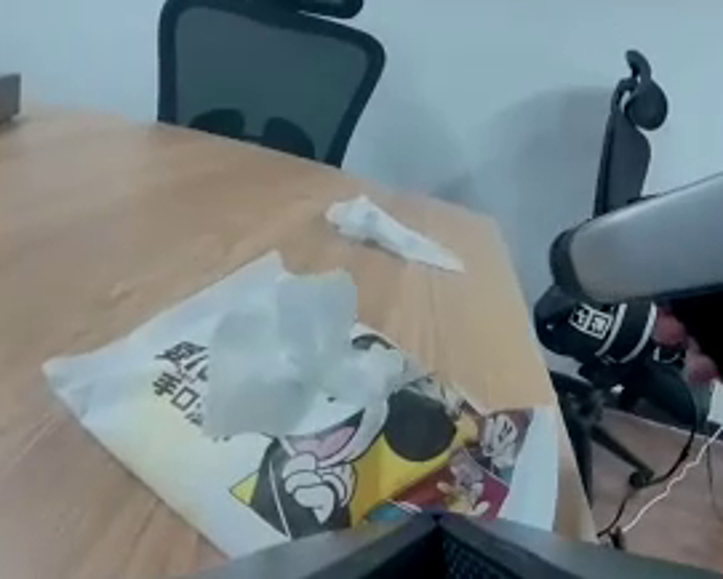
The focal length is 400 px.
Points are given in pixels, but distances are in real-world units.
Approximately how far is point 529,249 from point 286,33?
1.032 meters

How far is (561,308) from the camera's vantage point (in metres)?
1.020

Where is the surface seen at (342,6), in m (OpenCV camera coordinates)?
(-0.062, -0.677, 0.875)

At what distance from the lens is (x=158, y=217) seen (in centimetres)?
31.3

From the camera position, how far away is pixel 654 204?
0.283 ft

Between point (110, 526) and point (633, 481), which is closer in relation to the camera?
point (110, 526)

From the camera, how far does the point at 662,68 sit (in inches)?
40.52

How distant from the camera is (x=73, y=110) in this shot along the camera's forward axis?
0.646 m

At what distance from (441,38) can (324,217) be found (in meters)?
1.096

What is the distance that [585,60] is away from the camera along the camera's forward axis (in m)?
1.090

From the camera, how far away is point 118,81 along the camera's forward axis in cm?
143.0

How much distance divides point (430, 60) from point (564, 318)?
91.5 cm

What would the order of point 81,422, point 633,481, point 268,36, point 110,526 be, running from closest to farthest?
point 110,526
point 81,422
point 268,36
point 633,481

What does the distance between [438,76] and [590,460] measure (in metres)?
1.388

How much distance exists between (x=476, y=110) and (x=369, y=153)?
0.384 metres

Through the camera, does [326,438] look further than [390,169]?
No

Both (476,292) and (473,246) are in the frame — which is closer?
(476,292)

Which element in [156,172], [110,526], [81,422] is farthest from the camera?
[156,172]

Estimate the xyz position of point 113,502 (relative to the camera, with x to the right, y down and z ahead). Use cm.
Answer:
(-8.0, 6.5, 11.0)

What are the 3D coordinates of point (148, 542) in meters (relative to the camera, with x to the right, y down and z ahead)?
(-0.066, 0.073, 0.101)

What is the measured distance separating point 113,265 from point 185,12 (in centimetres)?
91.2

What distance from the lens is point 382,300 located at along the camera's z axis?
0.274m

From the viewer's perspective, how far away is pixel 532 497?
0.119 meters
